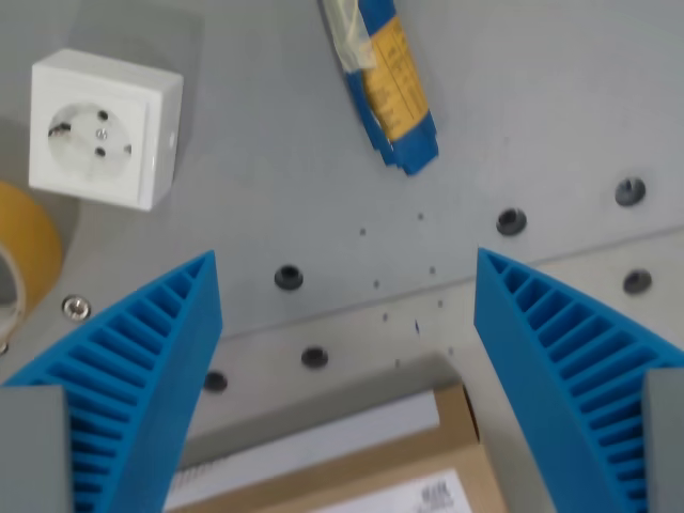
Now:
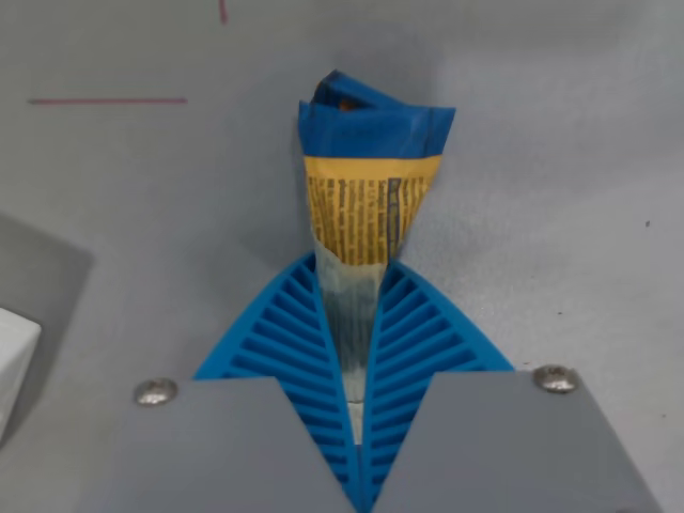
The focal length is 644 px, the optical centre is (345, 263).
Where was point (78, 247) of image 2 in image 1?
[194, 16]
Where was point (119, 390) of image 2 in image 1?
[238, 114]
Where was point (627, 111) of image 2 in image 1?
out of view
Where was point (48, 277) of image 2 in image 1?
[181, 43]
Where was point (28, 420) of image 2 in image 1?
[188, 151]
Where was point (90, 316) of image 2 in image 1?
[210, 64]
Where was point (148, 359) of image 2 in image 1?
[250, 87]
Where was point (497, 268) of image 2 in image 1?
out of view
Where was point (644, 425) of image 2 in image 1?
[573, 49]
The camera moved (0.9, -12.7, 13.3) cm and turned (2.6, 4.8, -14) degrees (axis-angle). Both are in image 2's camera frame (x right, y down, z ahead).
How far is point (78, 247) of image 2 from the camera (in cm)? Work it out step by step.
In image 1: (194, 16)
Lens distortion: small
Without the rotation = (194, 16) rotated by (-2.6, -4.8, 14) degrees = (201, 9)
Parallax in y = 9 − 247 = -238 px
Pixels from centre = 9 − 263 = -254 px
Depth = (focal length × move down − pixels from centre × move ahead) ÷ parallax = (644 × (-12.7) − (-254) × 13.3) ÷ (-238) = (-8178.8 − (-3378.2)) ÷ (-238) = -4800.6 ÷ (-238) = 20.2 cm
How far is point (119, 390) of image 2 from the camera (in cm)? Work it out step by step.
In image 1: (238, 114)
Lens distortion: small
Without the rotation = (238, 114) rotated by (-2.6, -4.8, 14) degrees = (220, 114)
Parallax in y = 114 − 390 = -276 px
Pixels from centre = 114 − 263 = -149 px
Depth = (focal length × move down − pixels from centre × move ahead) ÷ parallax = (644 × (-12.7) − (-149) × 13.3) ÷ (-276) = (-8178.8 − (-1981.7)) ÷ (-276) = -6197.1 ÷ (-276) = 22.5 cm
